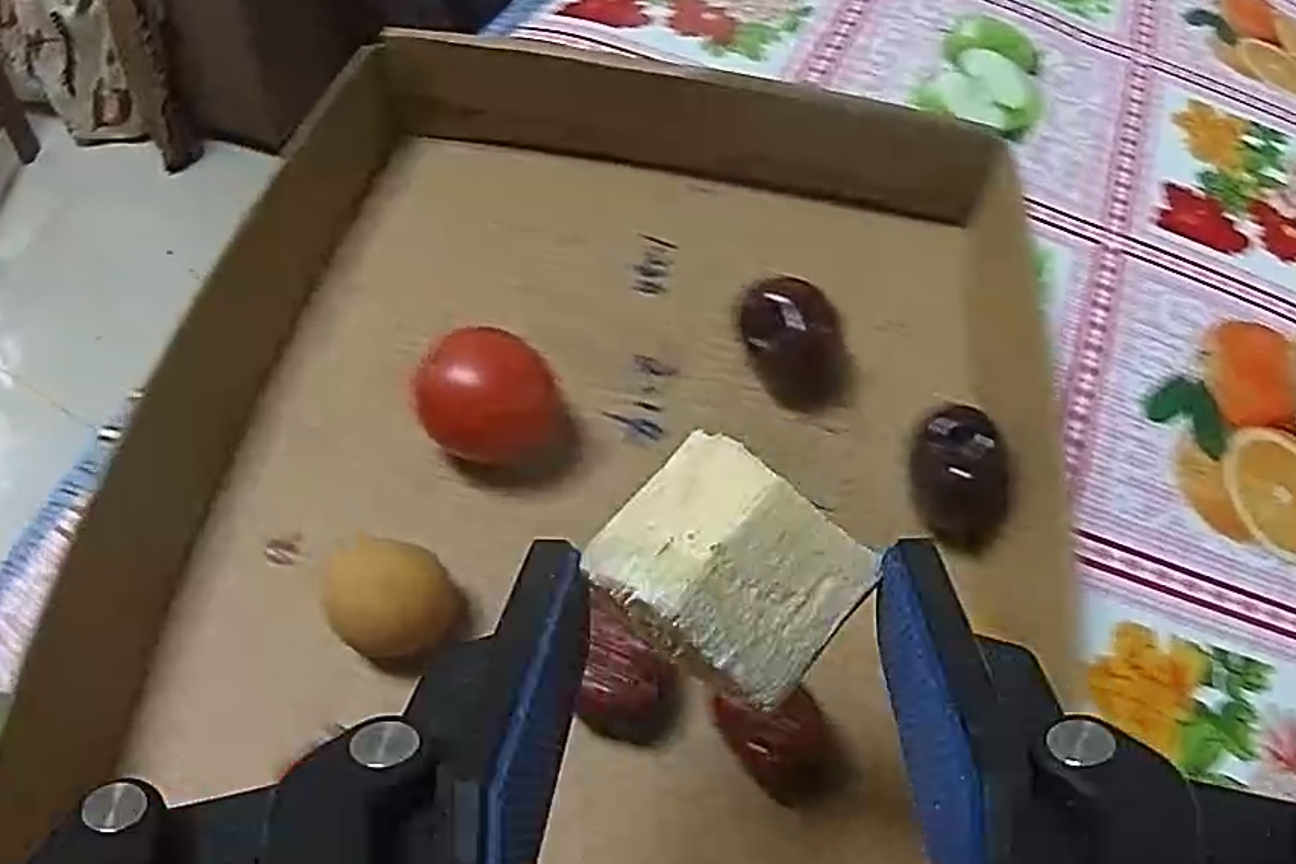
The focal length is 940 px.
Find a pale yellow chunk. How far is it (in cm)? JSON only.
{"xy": [732, 560], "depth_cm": 10.6}
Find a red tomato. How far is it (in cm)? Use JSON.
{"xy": [485, 396], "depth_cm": 20.6}
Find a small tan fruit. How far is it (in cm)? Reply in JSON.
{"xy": [391, 601], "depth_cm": 17.8}
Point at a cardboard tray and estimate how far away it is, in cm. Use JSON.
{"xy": [687, 105], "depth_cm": 28.3}
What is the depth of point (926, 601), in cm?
10.0
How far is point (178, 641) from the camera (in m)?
0.18
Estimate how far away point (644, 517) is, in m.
0.11
